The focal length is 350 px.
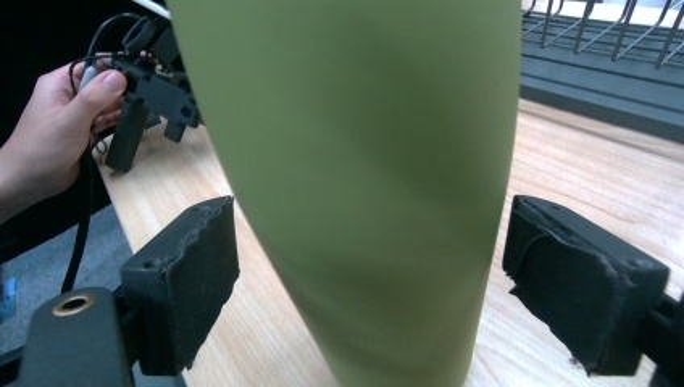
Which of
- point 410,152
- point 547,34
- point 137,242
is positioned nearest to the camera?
point 410,152

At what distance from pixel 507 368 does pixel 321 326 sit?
111mm

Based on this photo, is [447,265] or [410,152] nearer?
[410,152]

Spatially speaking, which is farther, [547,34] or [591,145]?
[547,34]

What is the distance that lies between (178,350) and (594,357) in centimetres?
8.1

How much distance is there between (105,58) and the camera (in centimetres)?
31.2

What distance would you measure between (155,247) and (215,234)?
15mm

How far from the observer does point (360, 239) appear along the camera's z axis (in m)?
0.08

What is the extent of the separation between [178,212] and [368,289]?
0.26 meters

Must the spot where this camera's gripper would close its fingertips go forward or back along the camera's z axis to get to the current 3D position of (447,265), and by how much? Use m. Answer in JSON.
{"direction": "back", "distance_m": 0.021}

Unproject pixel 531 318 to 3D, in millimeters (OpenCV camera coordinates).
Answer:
(101, 66, 184)

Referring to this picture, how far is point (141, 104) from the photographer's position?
329mm

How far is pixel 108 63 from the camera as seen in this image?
318 millimetres

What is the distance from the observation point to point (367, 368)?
0.12 m

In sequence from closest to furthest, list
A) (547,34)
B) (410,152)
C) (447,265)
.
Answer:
(410,152)
(447,265)
(547,34)

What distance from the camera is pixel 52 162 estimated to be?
0.30m

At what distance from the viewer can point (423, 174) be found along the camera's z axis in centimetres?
7.3

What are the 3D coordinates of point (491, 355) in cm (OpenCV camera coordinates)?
(7.5, 8.2, 17.5)

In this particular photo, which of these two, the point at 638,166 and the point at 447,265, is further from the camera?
the point at 638,166

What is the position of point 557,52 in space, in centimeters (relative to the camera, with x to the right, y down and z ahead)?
(20.1, -13.1, 32.4)

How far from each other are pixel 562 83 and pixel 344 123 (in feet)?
1.04

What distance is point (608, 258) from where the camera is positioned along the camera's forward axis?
0.06 meters

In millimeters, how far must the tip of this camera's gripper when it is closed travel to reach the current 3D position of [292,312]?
127

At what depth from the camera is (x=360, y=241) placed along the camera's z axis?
82mm

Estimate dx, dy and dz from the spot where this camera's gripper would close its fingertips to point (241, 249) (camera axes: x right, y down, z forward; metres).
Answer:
(-0.083, 0.035, 0.146)

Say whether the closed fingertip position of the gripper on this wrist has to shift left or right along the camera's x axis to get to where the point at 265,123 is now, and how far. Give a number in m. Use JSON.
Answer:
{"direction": "left", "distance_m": 0.024}
